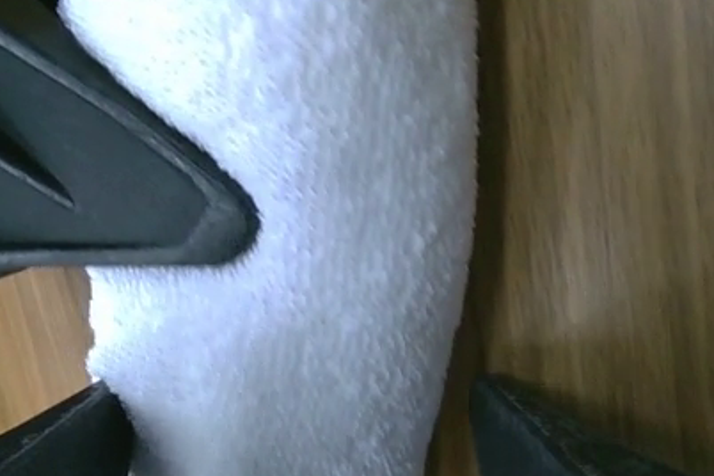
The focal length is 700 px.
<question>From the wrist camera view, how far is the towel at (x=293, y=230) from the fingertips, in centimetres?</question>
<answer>About 4.7 centimeters from the towel at (x=293, y=230).</answer>
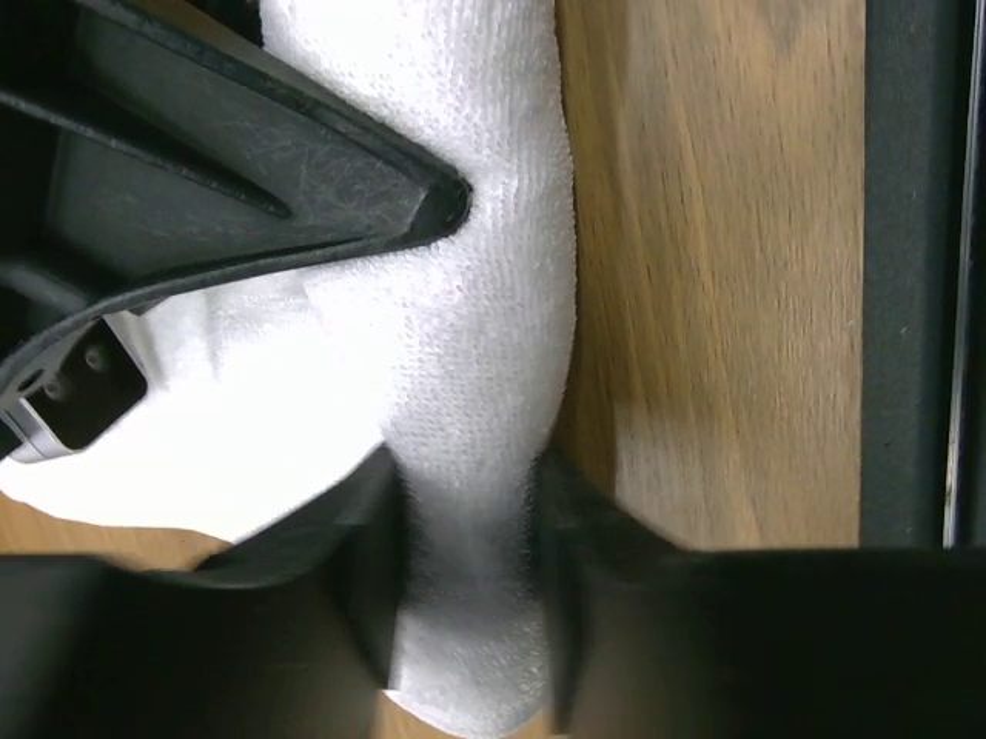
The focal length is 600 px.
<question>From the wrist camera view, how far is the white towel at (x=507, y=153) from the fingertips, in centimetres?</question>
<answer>About 6.8 centimeters from the white towel at (x=507, y=153).</answer>
